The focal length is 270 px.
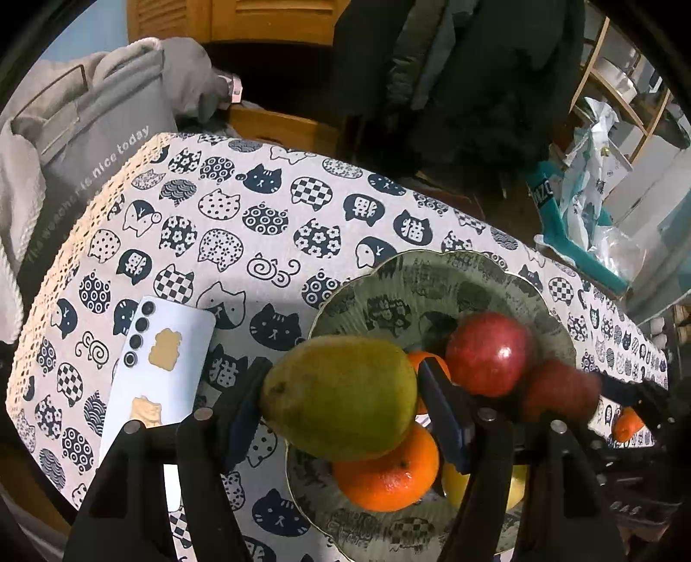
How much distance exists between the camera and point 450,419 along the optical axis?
70 millimetres

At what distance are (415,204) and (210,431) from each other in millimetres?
249

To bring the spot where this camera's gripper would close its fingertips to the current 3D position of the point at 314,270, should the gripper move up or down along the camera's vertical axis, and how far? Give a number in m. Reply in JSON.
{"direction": "up", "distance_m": 0.052}

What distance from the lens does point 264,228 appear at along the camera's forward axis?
221 mm

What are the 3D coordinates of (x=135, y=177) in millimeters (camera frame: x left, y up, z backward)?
(231, 126, -206)

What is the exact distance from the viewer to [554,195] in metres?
0.42

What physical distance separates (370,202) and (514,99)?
42.3 centimetres

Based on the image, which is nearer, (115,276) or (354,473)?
(354,473)

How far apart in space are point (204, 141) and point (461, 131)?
0.38 metres

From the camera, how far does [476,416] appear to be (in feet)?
0.22

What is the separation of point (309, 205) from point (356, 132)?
1.662 feet

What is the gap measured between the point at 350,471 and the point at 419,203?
238 mm

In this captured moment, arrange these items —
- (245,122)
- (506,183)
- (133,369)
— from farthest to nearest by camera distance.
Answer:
(245,122) > (506,183) > (133,369)

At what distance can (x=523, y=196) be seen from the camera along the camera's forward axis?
1.498 feet

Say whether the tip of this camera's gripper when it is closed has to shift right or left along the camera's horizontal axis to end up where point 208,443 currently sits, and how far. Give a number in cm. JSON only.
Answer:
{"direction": "left", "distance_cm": 3.8}

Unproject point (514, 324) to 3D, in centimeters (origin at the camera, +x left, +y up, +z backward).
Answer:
(-12.0, -2.3, -15.8)

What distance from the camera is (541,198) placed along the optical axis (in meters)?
0.40

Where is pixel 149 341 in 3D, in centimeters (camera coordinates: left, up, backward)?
(14.7, -3.7, -15.9)

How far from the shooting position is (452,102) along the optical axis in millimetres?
307

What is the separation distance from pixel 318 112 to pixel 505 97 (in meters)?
0.45

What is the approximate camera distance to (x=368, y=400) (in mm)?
84

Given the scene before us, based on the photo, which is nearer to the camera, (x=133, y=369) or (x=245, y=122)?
(x=133, y=369)

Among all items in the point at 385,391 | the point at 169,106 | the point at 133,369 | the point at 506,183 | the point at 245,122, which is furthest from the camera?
the point at 245,122

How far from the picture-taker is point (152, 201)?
0.668ft

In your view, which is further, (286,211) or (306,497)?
(286,211)

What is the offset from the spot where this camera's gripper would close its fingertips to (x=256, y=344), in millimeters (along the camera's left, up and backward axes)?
(65, -5, -58)

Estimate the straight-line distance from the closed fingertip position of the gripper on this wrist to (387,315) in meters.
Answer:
0.09
